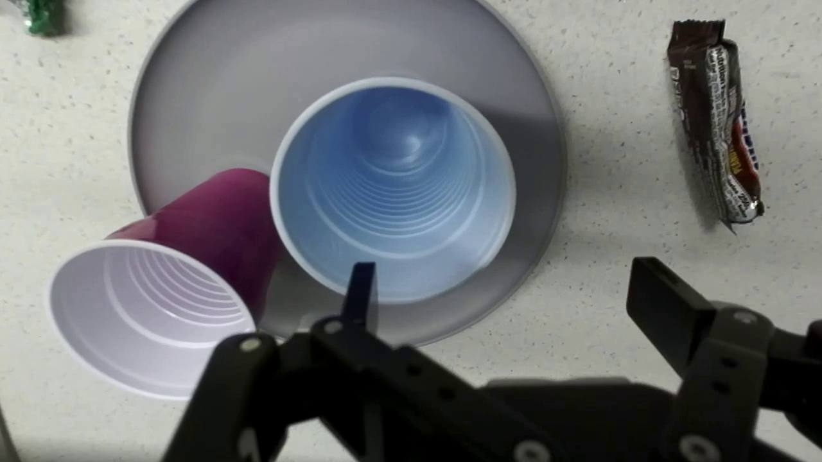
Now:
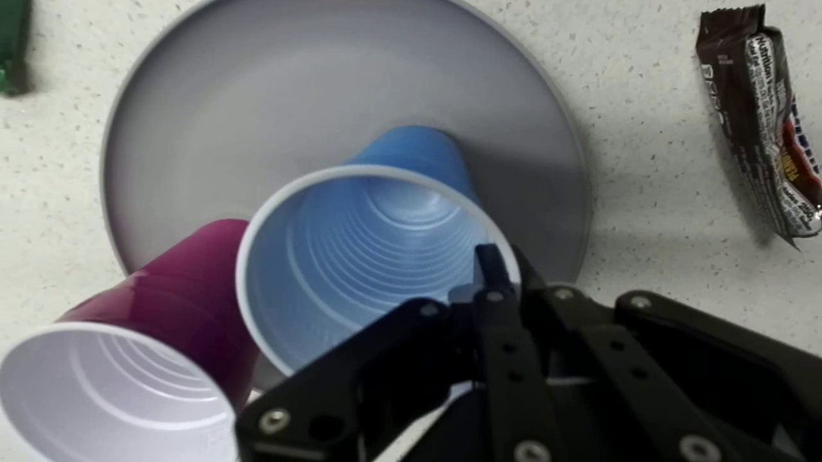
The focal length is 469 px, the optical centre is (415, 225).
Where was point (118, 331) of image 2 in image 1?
[159, 248]
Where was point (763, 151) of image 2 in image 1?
[713, 146]
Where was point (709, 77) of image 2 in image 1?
[675, 78]
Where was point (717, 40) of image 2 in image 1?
[685, 46]
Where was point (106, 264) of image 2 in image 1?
[122, 201]
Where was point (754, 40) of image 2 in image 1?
[713, 50]
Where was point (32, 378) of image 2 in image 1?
[76, 289]
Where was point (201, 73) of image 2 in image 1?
[230, 32]
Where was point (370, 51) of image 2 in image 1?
[385, 27]
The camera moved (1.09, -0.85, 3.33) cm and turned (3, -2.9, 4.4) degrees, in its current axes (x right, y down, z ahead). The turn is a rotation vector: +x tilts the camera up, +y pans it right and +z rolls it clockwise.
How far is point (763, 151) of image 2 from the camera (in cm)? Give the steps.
In image 1: (713, 146)
Lens distortion: small
Corrected for the turn = (713, 146) rotated by (-3, 2.9, -4.4) degrees = (738, 145)
Disparity in x = 738 - 763 = -25 px
Pixels from centre = 738 - 415 = 323 px
Depth = (focal length * move right - pixels from centre * move ahead) / disparity = (469 * 1.09 - 323 * 3.33) / (-25) = (511.21 - 1075.59) / (-25) = -564.38 / (-25) = 22.6 cm
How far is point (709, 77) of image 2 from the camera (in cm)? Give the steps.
In image 1: (675, 78)
Lens distortion: small
Corrected for the turn = (675, 78) rotated by (-3, 2.9, -4.4) degrees = (691, 80)
Disparity in x = 691 - 709 = -18 px
Pixels from centre = 691 - 415 = 276 px
Depth = (focal length * move right - pixels from centre * move ahead) / disparity = (469 * 1.09 - 276 * 3.33) / (-18) = (511.21 - 919.08) / (-18) = -407.87 / (-18) = 22.7 cm
